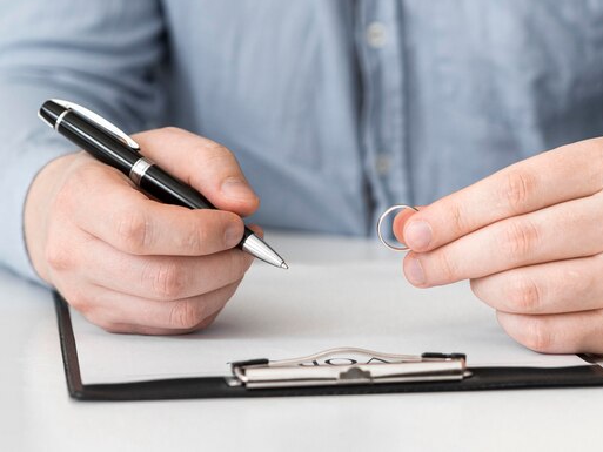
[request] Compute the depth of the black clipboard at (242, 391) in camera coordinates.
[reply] ~63.0 cm
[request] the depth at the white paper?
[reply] ~72.7 cm
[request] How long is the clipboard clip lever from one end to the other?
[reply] ~9.5 cm
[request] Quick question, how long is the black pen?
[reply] ~13.3 cm
